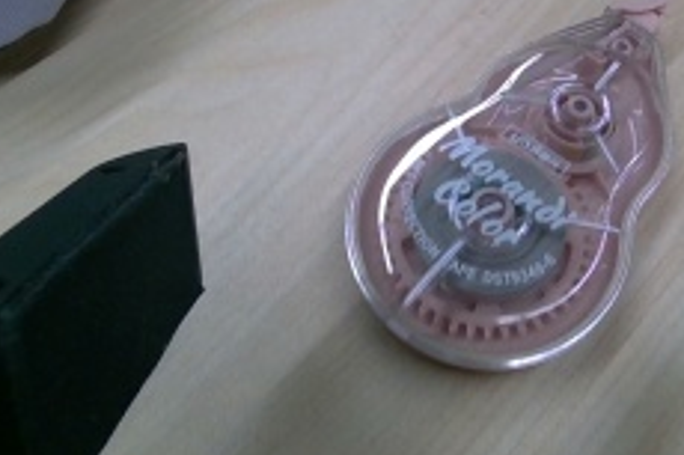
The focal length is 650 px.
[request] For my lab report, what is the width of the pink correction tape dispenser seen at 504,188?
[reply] ~68 mm
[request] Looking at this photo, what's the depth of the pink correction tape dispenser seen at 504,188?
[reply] ~116 mm
